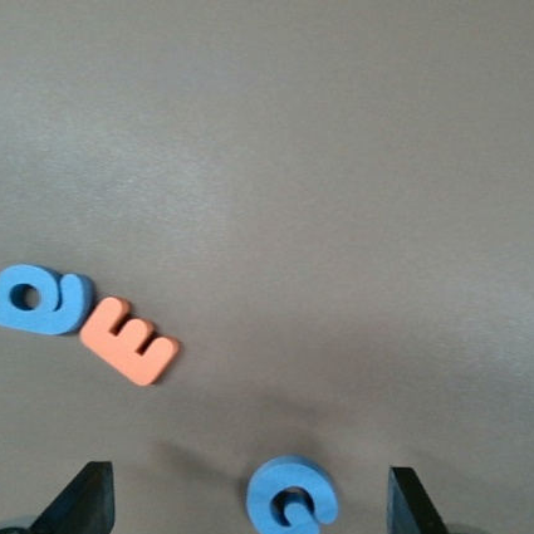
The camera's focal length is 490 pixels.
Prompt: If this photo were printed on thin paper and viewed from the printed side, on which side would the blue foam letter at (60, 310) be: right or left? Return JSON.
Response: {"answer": "left"}

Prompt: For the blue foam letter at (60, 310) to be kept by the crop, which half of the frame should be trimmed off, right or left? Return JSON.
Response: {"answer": "right"}

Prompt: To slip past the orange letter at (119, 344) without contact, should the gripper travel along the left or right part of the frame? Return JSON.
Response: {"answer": "right"}

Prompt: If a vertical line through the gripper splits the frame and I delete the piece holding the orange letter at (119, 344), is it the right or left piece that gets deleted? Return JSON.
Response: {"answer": "left"}

